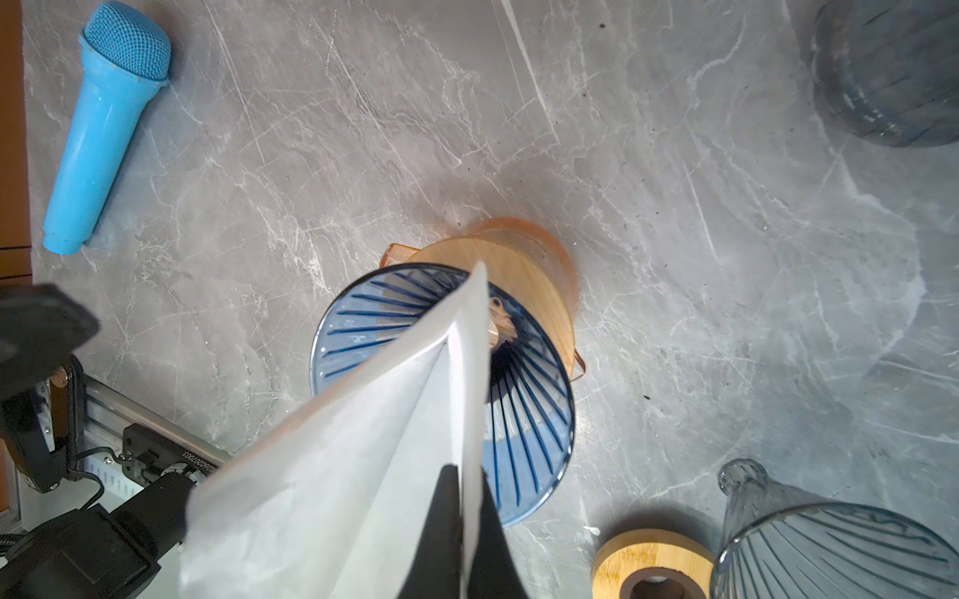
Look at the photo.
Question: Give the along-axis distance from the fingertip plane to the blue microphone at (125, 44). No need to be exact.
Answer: 235 millimetres

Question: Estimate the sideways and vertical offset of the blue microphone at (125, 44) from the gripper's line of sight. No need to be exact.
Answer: 246 millimetres left, 127 millimetres up

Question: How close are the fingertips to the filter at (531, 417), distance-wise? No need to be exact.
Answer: 42 millimetres

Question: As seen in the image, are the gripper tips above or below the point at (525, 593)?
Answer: above

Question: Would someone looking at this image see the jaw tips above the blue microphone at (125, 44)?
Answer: no

